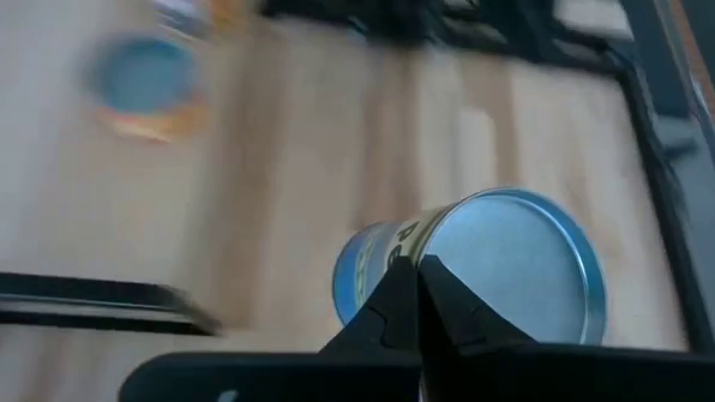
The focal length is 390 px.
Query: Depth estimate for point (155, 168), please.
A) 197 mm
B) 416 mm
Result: B) 416 mm
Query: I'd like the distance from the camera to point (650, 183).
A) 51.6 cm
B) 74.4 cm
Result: A) 51.6 cm
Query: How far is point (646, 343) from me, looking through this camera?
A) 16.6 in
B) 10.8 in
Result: A) 16.6 in
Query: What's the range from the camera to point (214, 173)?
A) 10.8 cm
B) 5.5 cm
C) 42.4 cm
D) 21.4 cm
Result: C) 42.4 cm
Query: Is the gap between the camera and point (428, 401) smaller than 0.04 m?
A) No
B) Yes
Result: A) No
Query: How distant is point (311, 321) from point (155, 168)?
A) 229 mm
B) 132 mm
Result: A) 229 mm
